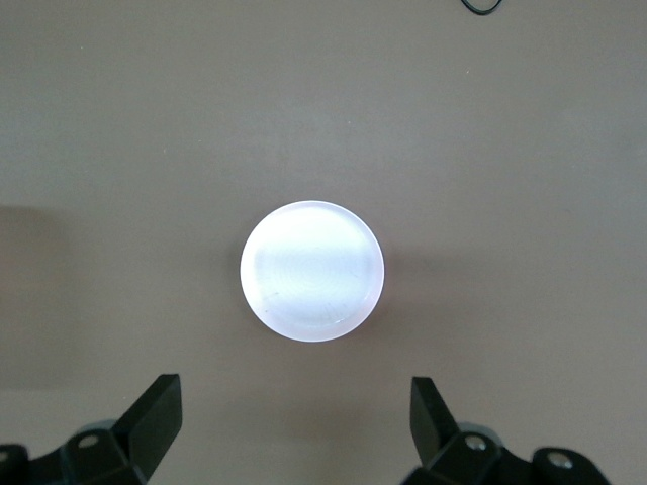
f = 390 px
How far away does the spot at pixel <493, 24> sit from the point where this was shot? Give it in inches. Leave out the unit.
19.0

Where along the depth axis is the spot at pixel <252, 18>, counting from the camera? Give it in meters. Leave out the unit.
0.485

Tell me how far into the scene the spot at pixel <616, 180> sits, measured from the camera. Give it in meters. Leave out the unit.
0.503

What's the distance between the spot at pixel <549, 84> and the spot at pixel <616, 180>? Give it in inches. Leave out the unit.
6.0

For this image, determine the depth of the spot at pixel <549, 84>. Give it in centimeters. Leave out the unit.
48.9

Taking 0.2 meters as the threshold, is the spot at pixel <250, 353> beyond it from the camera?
Yes.

